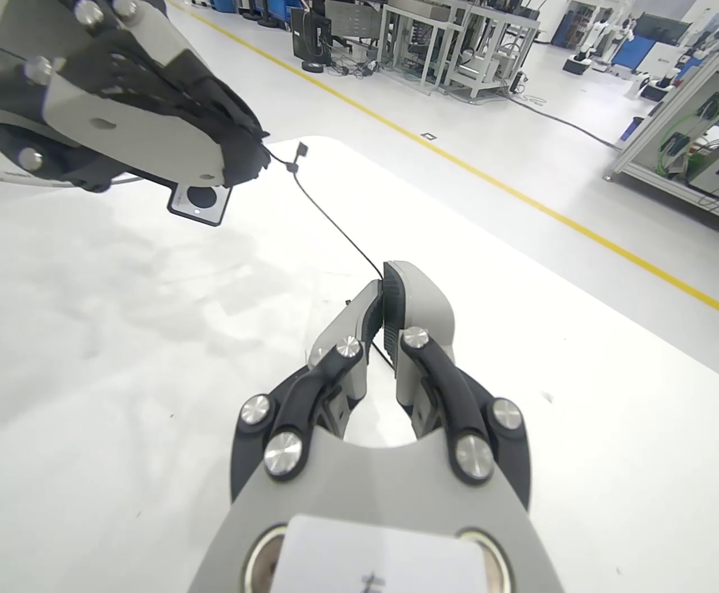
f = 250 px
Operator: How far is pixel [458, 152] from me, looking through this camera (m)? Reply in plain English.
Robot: Close to 2.22 meters.
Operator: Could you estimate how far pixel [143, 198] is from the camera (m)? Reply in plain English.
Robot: 0.30 meters, roughly.
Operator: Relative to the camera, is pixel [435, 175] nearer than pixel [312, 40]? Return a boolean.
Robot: true
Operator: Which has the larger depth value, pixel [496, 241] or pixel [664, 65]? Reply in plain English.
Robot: Pixel [664, 65] is deeper.
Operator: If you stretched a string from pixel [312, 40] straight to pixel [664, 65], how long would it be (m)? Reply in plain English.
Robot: Around 5.34 meters, point to point.
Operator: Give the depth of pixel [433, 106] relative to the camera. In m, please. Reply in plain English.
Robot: Estimated at 2.89 meters.
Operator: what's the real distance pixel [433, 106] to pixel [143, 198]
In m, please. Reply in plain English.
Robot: Around 3.33 meters.
